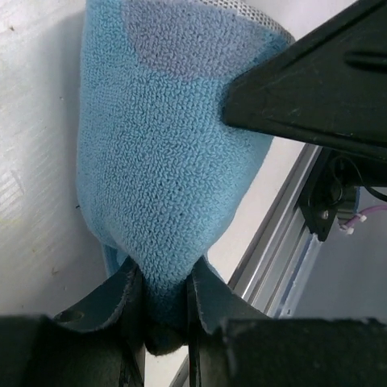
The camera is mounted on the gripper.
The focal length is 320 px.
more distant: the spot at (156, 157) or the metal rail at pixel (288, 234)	metal rail at pixel (288, 234)
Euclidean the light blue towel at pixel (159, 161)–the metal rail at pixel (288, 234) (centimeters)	22.7
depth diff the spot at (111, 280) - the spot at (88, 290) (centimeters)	-5.4
